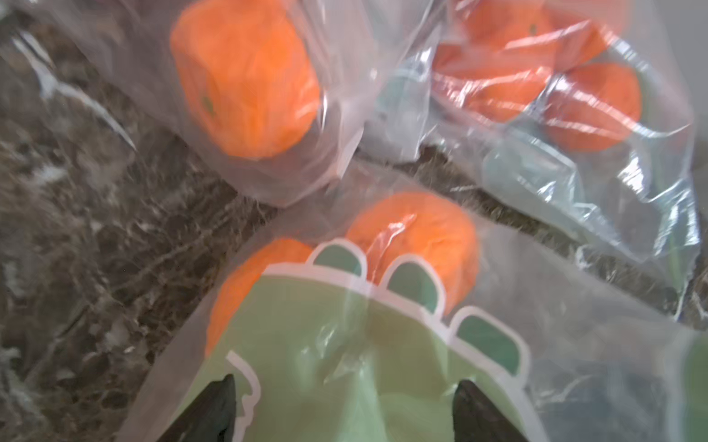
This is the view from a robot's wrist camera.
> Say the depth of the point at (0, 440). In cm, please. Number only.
12.4
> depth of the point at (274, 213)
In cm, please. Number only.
18.3
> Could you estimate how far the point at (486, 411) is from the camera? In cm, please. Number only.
8.0
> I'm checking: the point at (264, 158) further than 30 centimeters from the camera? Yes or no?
No
